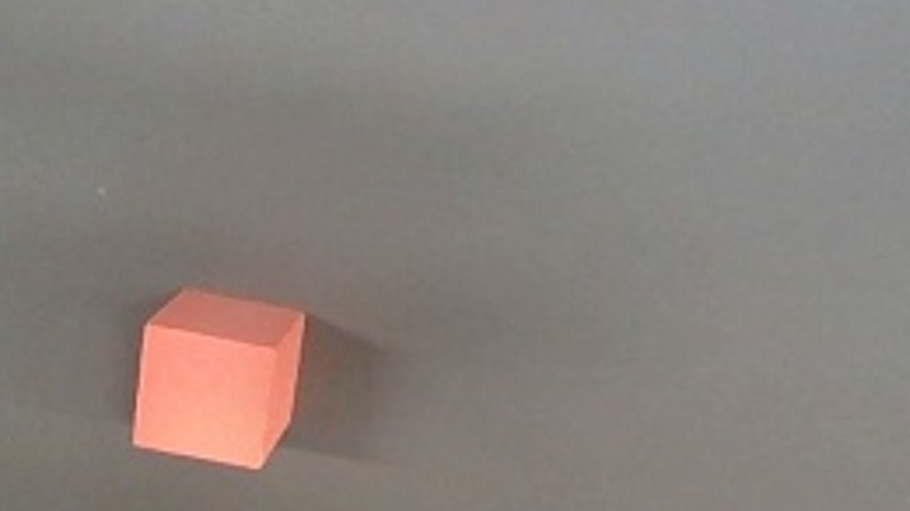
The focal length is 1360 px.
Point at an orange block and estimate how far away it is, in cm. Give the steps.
Pixel: (215, 400)
Opposite edges: (201, 455), (233, 297)
Span in the image = √((233 - 201)² + (455 - 297)²) = 161 px
Real span ≈ 7.8 cm
Distance = focal length × real span / span in the image = 1360 × 7.8 / 161 = 65.9 cm
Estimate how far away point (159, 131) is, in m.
0.656
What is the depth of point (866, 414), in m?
0.653
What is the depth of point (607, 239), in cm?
64.6
